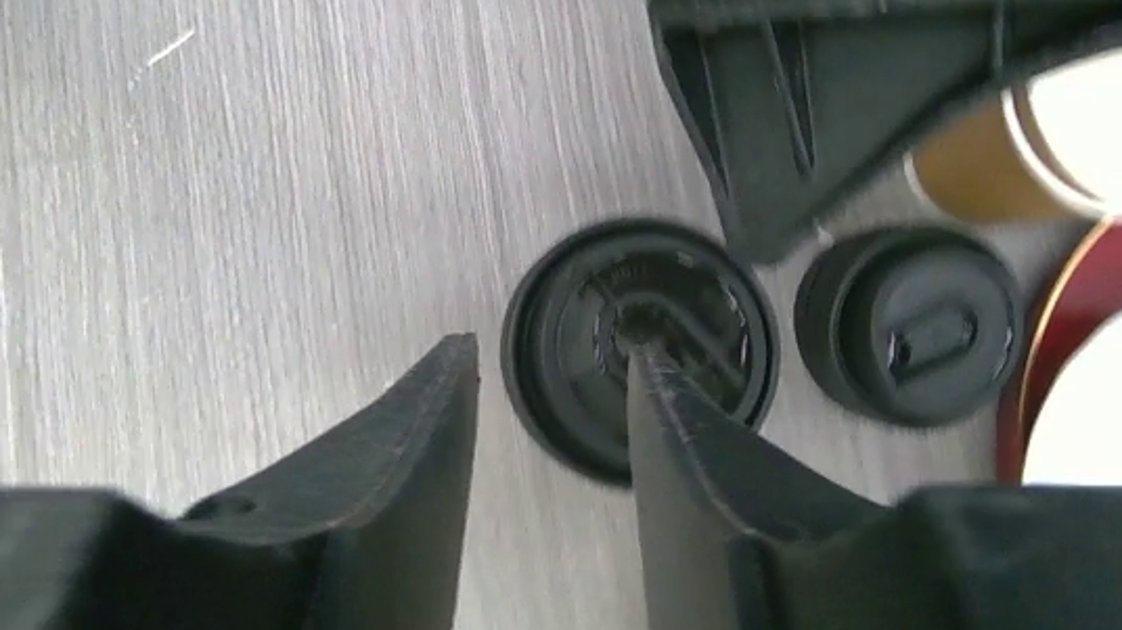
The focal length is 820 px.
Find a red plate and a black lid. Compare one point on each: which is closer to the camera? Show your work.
Red plate: at (1120, 266), depth ≈ 39.3 cm
Black lid: at (629, 283), depth ≈ 25.4 cm
Depths: 25.4 < 39.3
Closer to the camera: black lid
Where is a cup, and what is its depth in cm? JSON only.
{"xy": [1120, 132], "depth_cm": 28.7}
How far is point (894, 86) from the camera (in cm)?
16.3
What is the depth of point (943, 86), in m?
0.158
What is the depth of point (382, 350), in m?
0.340
